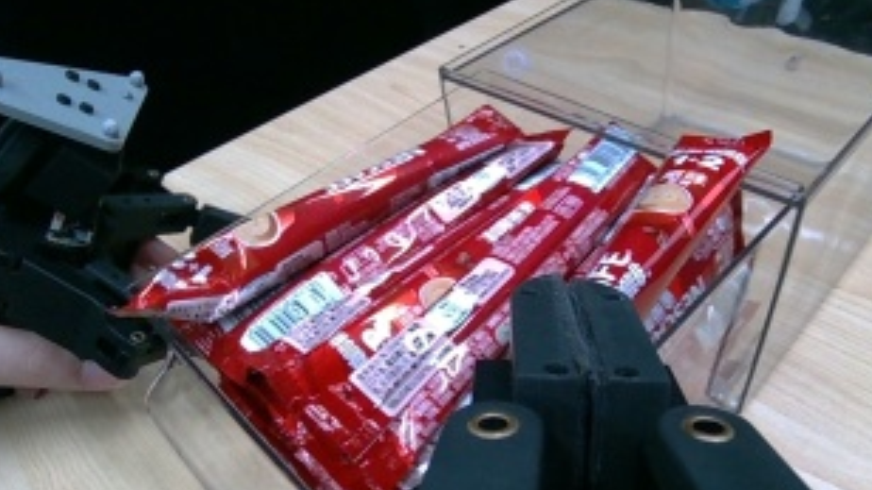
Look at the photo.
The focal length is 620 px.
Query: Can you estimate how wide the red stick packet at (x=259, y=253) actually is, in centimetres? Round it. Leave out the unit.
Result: 2
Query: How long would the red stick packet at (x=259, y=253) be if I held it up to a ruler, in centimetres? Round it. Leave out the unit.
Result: 14
